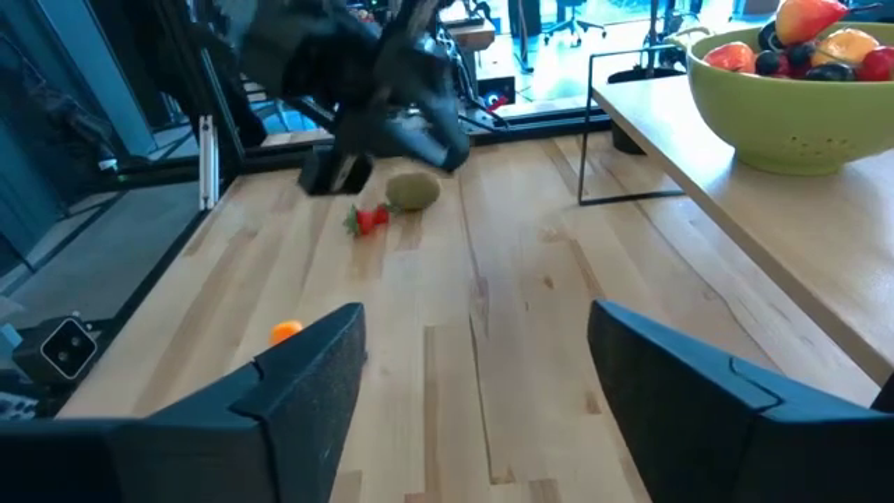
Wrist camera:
**Question:** Work out how far left or right the lime-green bowl near <802, 126> is from the claw.
**Answer:** 18.4 cm to the right

**Question:** What is the remaining forward travel for the fingers to reach the lime-green bowl near <802, 126>?
**Answer:** approx. 15.9 cm

